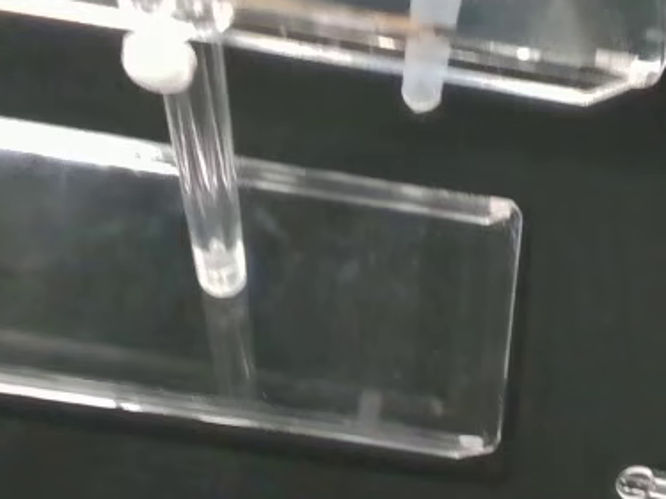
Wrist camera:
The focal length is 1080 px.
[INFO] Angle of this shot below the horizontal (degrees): 61
